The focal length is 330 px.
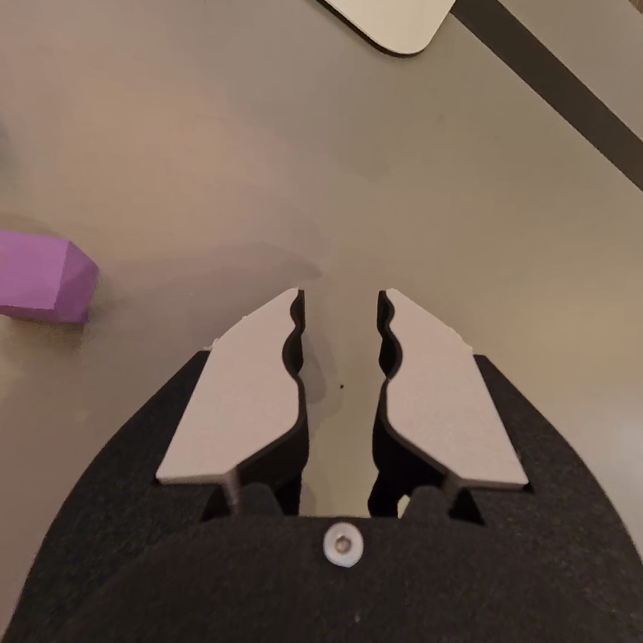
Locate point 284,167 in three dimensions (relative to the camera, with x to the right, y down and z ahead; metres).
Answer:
(-0.018, -0.080, 0.171)

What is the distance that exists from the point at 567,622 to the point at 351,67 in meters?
0.24

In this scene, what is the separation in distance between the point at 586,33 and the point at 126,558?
431 millimetres

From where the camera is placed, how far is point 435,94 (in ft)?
0.68

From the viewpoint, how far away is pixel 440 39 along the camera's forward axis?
21.5 cm

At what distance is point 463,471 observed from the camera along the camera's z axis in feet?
0.20

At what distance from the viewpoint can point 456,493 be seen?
0.06 meters

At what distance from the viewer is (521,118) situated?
8.80 inches

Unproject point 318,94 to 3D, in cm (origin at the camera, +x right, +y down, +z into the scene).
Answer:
(-0.1, -12.8, 18.4)

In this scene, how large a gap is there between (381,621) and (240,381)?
56mm

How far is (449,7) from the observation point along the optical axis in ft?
0.71

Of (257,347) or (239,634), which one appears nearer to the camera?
(239,634)

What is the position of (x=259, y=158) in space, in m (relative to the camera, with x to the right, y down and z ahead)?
(-0.031, -0.083, 0.168)

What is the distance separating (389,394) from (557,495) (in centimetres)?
3.7

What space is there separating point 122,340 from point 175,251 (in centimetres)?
4.4

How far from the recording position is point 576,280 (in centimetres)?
21.3

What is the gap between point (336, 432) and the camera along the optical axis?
6.16 inches

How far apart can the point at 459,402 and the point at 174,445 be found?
6.4cm

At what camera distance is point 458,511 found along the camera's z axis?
0.208 feet
